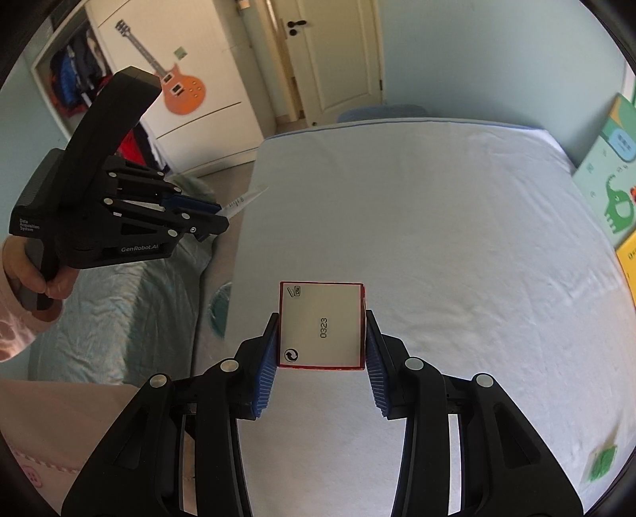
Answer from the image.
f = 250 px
dist the small cardboard box near (321, 325) to point (252, 378)?
A. 22 millimetres B. 40 millimetres C. 12 millimetres
B
Under 100 millimetres from the camera, point (508, 341)?
A. Yes B. No
B
Range to the small cardboard box near (321, 325)?
A. 49 millimetres B. 103 millimetres
B
How far is point (257, 441) away from point (168, 155)?
A. 2024 millimetres B. 1221 millimetres
A
What's the 3D distance point (501, 366) to point (508, 341)? I need it in mm.
27 millimetres
